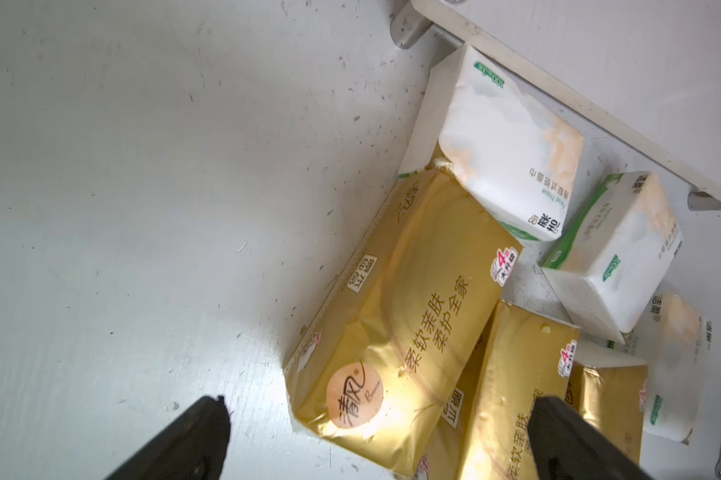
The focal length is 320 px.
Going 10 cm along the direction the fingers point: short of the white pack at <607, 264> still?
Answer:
yep
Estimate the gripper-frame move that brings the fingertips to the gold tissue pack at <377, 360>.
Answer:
0.2 cm left, 4.7 cm down, 6.2 cm forward
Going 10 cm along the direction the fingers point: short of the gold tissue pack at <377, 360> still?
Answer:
nope
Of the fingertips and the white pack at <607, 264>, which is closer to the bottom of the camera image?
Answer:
the fingertips
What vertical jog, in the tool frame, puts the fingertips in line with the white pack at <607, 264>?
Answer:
6.3 cm down
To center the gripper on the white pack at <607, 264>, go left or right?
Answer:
right
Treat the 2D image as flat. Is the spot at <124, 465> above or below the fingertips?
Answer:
below
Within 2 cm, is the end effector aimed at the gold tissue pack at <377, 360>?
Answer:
nope
